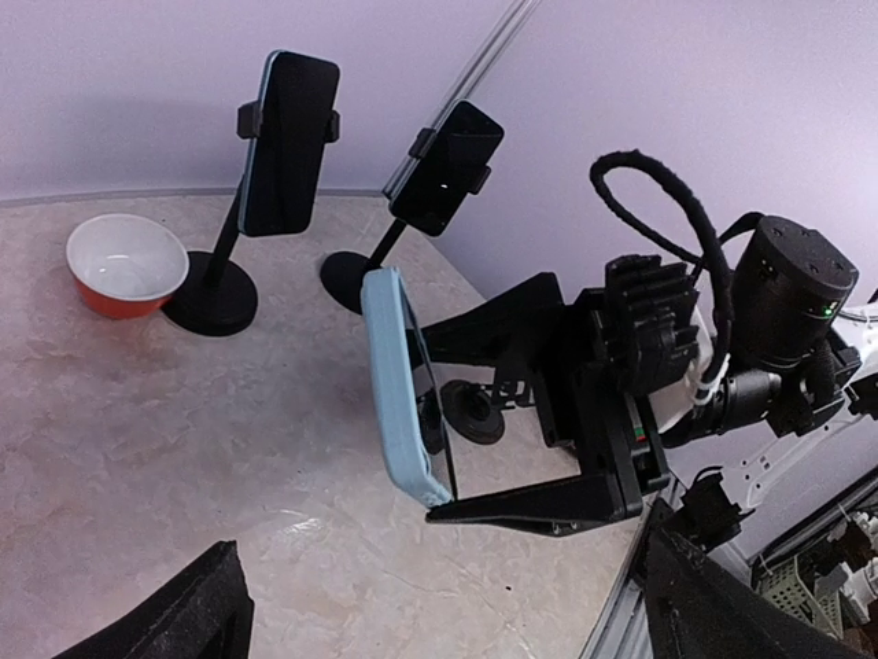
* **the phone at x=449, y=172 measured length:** 14.2 cm
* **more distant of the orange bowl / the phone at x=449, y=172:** The phone
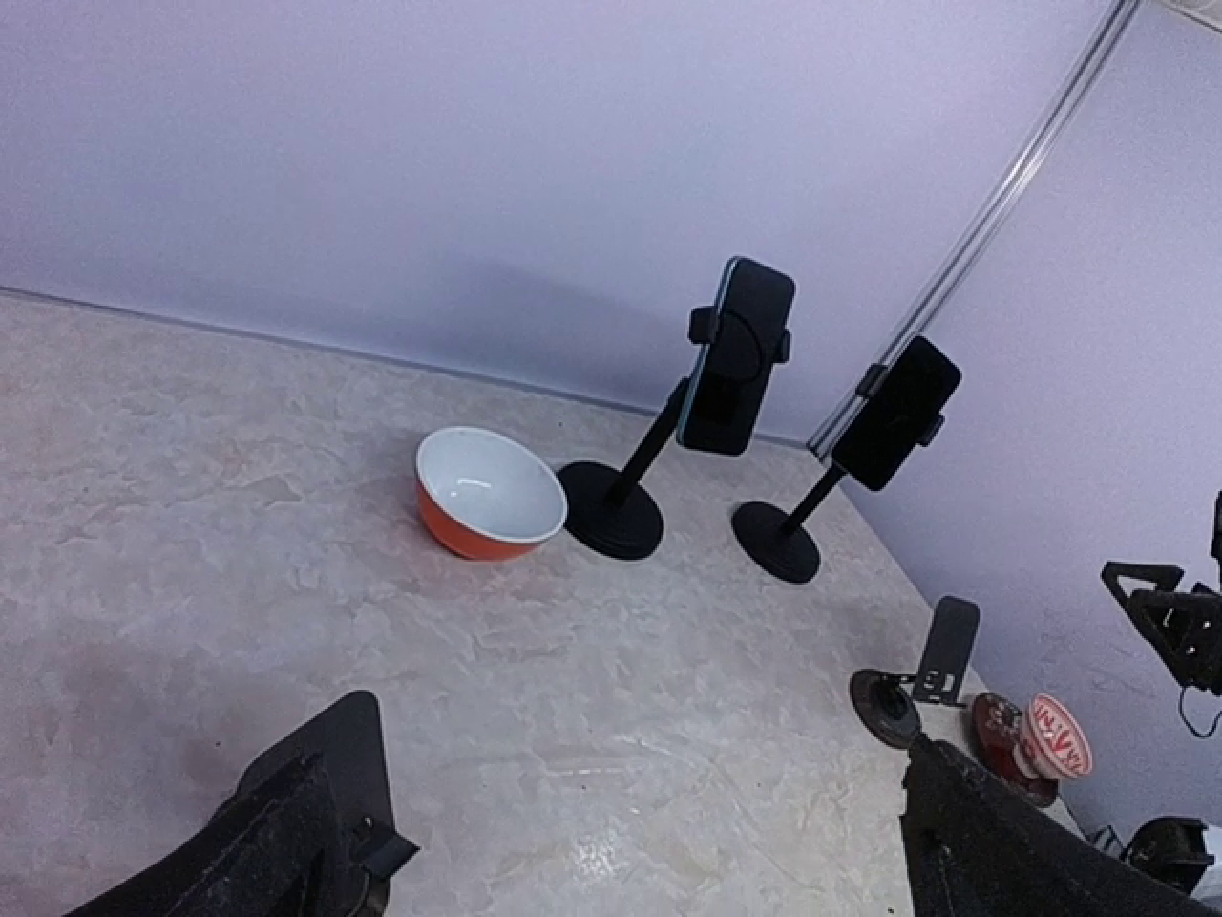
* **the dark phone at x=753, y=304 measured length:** 14.3 cm
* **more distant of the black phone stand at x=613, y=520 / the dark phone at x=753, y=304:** The black phone stand
